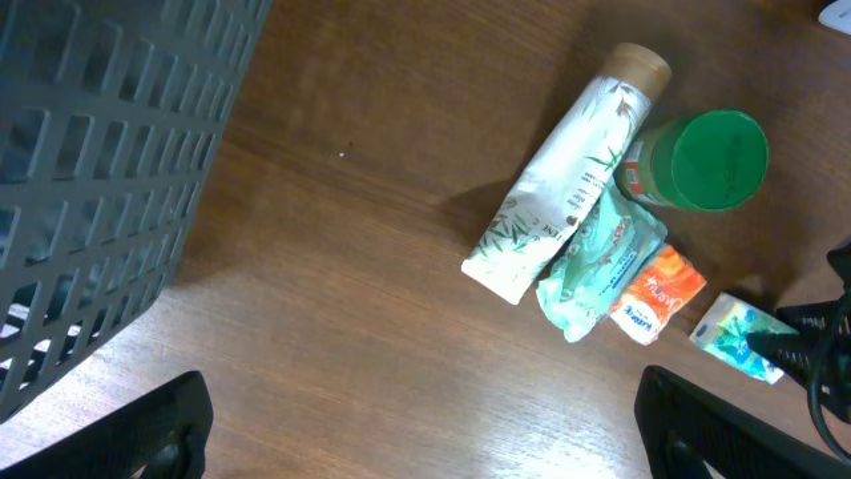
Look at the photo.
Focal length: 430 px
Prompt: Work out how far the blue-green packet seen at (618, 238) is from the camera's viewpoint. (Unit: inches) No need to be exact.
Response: Estimated at 13 in.

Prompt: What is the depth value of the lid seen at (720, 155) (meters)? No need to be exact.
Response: Depth: 0.28 m.

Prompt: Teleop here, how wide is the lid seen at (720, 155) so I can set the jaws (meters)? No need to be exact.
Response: About 0.07 m.

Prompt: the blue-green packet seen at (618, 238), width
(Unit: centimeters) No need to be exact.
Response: Looks like 6 cm.

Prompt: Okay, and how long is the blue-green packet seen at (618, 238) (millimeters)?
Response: Around 119 mm, longest side.

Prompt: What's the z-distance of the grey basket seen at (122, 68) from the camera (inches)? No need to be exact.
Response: The camera is 7 in from the grey basket seen at (122, 68).

